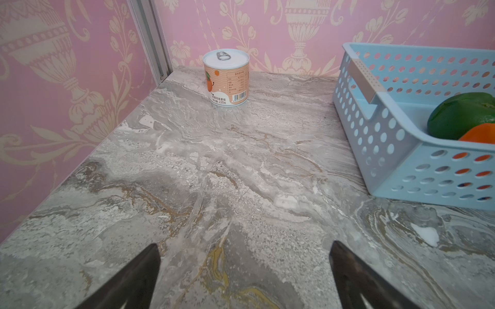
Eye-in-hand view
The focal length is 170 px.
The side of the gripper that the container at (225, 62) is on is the left.
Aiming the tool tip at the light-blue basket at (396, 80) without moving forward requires 24.6 centimeters right and 5.7 centimeters up.
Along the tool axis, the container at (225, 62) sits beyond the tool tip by 24.0 centimeters.
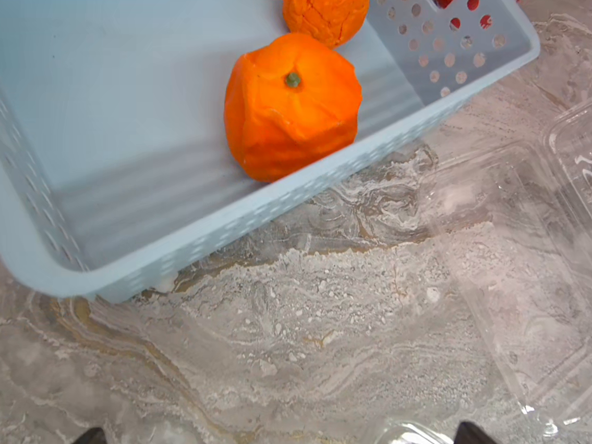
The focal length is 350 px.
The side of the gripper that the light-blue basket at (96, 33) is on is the left.
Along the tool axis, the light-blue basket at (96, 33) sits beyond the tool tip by 19.0 centimeters.
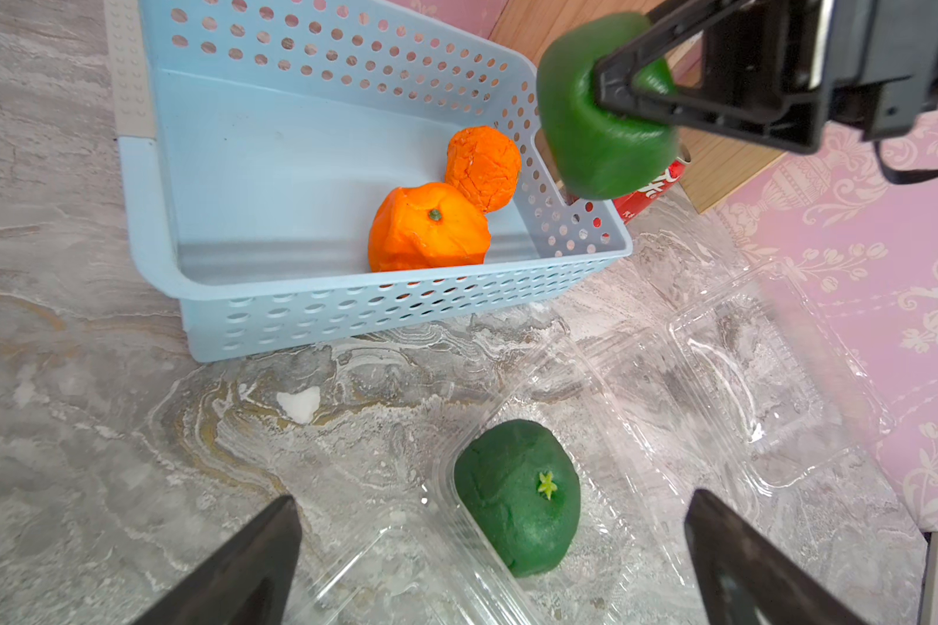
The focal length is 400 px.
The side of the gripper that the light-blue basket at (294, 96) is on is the left.
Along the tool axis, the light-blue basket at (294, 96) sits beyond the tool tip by 26.7 centimeters.
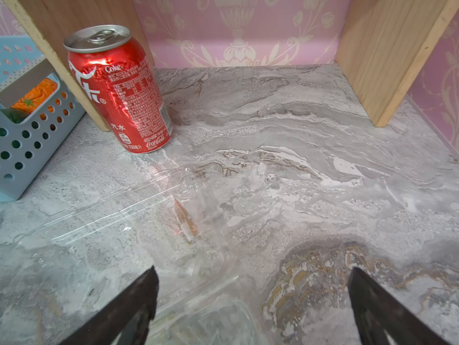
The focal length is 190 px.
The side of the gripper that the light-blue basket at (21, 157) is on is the left.
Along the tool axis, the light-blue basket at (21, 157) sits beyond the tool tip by 12.6 centimeters.
